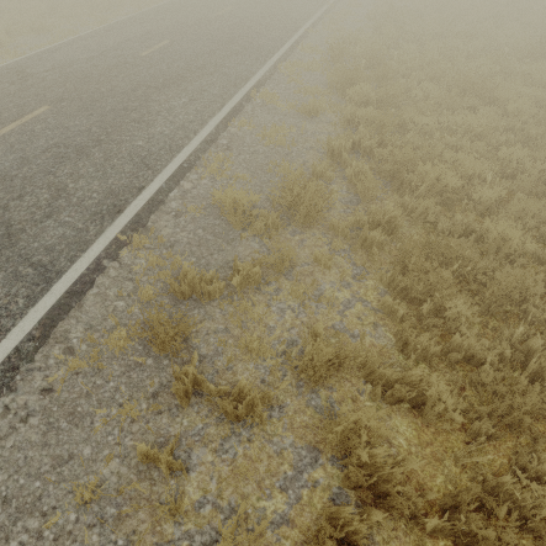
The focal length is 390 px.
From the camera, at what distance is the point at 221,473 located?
11.1ft

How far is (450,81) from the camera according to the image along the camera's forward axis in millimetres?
10024

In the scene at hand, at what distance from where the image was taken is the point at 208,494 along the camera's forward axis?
326 centimetres

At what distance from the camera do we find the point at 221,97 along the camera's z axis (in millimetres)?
8947

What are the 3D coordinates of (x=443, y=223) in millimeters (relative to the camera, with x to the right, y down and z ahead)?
(2404, -731, 6029)

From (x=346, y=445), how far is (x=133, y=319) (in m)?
2.56

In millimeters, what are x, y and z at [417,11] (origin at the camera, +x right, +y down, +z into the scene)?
(5644, -10467, 16097)

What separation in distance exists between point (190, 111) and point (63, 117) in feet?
8.69

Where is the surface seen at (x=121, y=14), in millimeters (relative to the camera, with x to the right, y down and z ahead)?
(-6411, -10921, 15418)

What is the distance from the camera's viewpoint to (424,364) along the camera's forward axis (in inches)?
180

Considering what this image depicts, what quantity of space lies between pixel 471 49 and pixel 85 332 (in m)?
13.7

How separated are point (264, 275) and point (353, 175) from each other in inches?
94.4

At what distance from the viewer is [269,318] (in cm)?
460

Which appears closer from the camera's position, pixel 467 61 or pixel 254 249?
pixel 254 249

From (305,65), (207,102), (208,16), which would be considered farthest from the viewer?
(208,16)

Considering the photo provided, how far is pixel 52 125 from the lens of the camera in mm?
7287

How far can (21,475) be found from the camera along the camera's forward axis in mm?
3170

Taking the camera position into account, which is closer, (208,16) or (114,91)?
(114,91)

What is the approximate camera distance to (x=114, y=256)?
505cm

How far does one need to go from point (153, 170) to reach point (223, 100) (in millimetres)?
3400

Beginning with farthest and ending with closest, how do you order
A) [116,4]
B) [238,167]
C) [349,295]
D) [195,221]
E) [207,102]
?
[116,4]
[207,102]
[238,167]
[195,221]
[349,295]

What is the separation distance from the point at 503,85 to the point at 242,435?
981 cm

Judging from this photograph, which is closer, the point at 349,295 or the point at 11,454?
the point at 11,454
